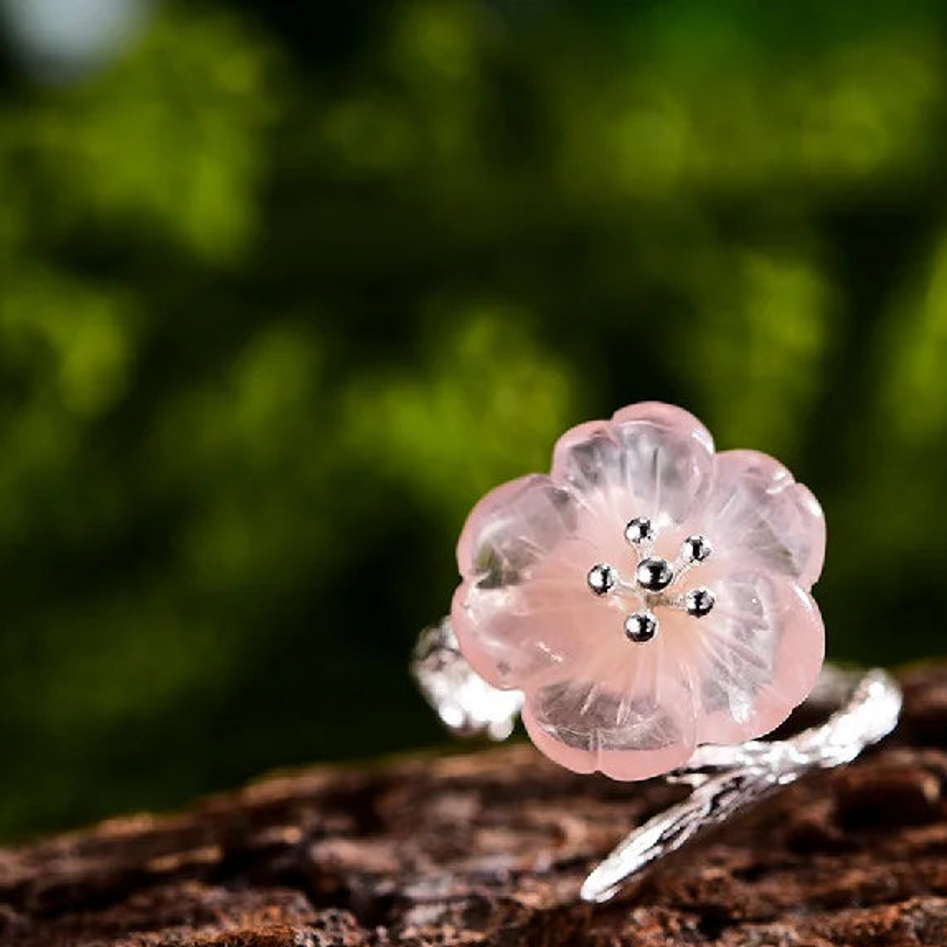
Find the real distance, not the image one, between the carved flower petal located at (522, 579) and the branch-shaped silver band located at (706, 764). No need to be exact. approx 1 cm
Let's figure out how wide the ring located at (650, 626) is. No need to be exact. About 2 cm, judging by the image.
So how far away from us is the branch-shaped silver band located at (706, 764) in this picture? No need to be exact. Its depth is about 10 cm.
